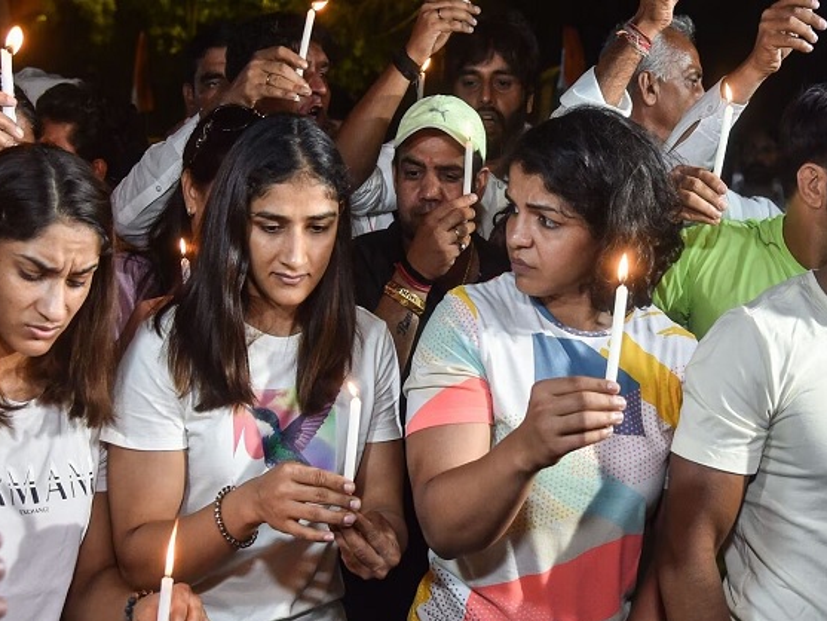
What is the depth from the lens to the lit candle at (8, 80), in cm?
249.8
